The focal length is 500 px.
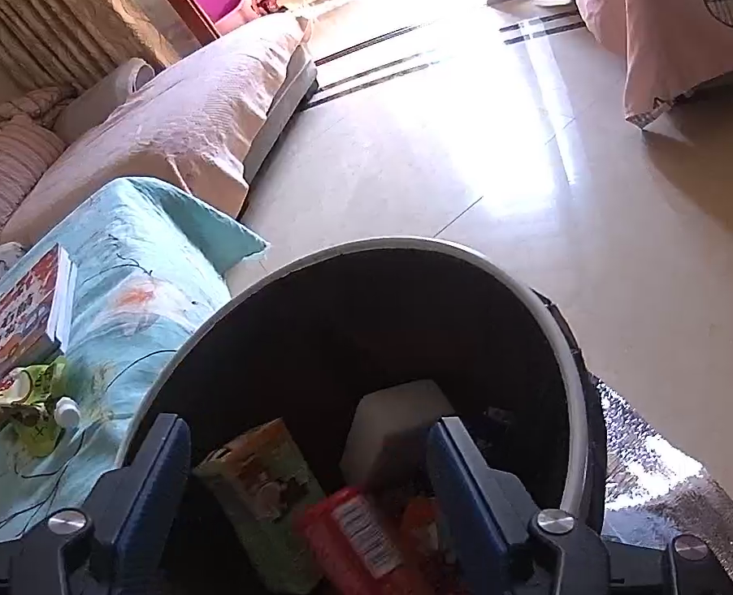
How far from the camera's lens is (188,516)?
0.711 ft

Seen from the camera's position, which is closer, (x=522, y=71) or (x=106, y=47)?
(x=522, y=71)

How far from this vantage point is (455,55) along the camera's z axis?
5.274 feet

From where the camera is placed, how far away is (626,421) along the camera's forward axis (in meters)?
0.40

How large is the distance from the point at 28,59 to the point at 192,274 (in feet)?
9.06

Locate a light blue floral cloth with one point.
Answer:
[128,306]

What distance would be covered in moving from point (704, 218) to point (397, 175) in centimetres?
76.1

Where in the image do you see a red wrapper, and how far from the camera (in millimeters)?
[373,558], 195 millimeters

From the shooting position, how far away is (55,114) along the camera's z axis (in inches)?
86.05

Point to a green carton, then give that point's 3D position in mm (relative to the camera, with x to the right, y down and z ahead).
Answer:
(267,502), at (-46, 100, 225)

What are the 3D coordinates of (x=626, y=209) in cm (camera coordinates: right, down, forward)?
(48.6, -15.8, 82.8)

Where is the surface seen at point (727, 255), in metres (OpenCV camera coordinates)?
(0.596, -0.066, 0.660)

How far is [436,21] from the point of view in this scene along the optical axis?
1.92m

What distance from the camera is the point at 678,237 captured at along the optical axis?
0.73 meters

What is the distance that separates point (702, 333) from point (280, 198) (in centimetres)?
117.9

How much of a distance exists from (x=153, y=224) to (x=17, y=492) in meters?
0.35

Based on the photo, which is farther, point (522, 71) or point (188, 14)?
point (188, 14)

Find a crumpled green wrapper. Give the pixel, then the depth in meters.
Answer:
(32, 396), 0.310 meters

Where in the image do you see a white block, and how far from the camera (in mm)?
(396, 420), 256 mm

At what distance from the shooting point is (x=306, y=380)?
0.27m

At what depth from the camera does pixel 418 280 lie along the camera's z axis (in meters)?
0.22

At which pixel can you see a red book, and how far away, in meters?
[16, 329], 0.397 meters

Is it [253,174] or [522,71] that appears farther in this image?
[253,174]
